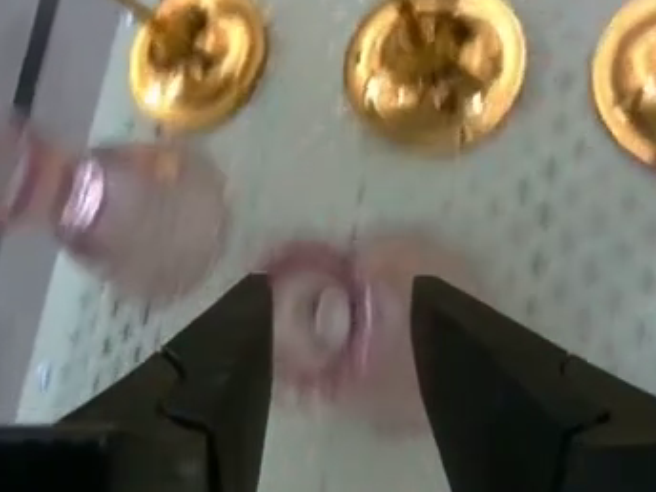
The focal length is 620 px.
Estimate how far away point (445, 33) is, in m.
0.214
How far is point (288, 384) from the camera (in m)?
0.226
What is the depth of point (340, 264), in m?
0.228
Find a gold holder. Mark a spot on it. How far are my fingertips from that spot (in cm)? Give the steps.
Where the fingertips would meet: at (344, 300), depth ≈ 11.0 cm
Gold holder: at (431, 90), depth ≈ 21.4 cm
Ahead = object depth − fingertip depth = 21.4 − 11.0 = 10.4 cm
Right of the fingertips ≈ 4.0 cm
Down from the fingertips ≈ -5.4 cm
Straight-line distance = √(ahead² + right² + down²) = √(10.4² + 4.0² + (-5.4)²) = 12.4 cm
